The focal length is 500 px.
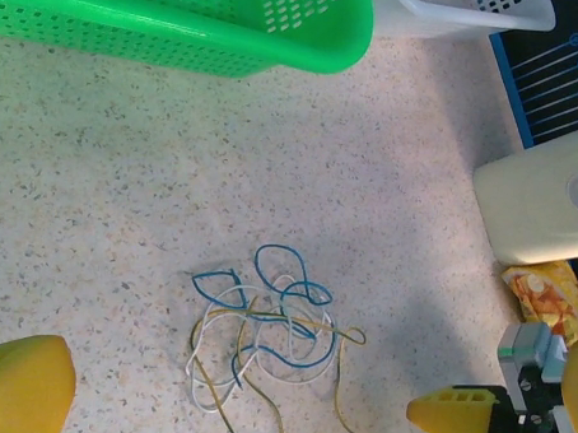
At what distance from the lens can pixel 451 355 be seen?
455mm

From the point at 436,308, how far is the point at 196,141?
0.881ft

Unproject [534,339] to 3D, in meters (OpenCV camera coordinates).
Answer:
(0.138, 0.069, 0.276)

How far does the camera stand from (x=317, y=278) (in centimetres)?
37.6

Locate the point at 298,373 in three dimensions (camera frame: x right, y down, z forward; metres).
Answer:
(0.007, 0.107, 0.345)

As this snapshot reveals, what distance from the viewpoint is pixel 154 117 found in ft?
1.05

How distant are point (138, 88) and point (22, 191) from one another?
0.322ft

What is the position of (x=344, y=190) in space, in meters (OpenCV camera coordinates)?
(0.047, -0.022, 0.417)

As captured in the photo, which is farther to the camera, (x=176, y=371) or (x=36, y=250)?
(x=176, y=371)

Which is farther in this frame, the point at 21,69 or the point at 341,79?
the point at 341,79

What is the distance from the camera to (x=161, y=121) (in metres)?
0.32

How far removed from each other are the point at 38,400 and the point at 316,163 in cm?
33.0

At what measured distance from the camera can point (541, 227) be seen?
0.50 meters

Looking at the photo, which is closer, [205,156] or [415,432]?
[205,156]

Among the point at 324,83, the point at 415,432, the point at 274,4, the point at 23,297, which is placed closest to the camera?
the point at 23,297

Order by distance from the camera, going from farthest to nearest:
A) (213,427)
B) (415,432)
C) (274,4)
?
(415,432)
(274,4)
(213,427)

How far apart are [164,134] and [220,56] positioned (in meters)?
0.06

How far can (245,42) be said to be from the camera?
0.821 ft

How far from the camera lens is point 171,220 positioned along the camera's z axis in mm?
312

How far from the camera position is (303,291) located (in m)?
0.36

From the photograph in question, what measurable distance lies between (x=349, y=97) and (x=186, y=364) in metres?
0.28

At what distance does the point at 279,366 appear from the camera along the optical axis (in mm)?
337

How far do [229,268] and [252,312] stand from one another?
3.3 cm
